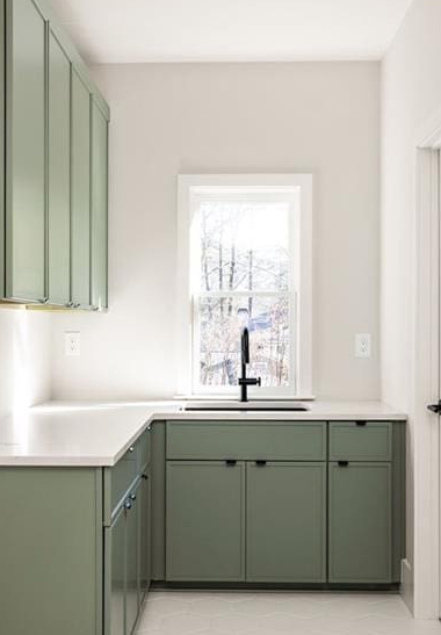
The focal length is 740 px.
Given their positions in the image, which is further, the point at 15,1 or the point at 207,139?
the point at 207,139

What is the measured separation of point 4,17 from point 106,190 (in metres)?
1.77

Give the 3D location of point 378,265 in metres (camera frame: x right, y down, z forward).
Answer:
(0.88, -0.29, 4.14)

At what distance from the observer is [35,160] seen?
264 centimetres

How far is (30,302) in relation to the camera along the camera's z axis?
105 inches

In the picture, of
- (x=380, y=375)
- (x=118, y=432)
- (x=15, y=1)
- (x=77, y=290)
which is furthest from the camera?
(x=380, y=375)

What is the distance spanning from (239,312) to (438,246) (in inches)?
51.2

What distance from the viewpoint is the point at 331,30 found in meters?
3.71

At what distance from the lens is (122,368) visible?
4.17m

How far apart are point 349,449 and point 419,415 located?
44 centimetres

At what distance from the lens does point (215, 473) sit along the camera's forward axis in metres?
3.63

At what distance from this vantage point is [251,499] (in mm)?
3622

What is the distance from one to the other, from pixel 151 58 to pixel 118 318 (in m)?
1.44

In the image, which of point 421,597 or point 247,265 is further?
point 247,265

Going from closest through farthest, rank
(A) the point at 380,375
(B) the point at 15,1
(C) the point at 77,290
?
(B) the point at 15,1
(C) the point at 77,290
(A) the point at 380,375

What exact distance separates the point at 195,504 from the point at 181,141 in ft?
6.50

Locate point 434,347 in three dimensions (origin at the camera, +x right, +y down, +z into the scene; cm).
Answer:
(95, 13, 331)

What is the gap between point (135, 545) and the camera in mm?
3028

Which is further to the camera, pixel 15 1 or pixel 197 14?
pixel 197 14

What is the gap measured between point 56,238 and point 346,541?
1.99 m

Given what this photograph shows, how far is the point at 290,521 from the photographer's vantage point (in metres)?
3.62

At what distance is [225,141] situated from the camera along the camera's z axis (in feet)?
13.7

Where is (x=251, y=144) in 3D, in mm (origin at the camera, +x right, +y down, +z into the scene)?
(171, -964, 4161)
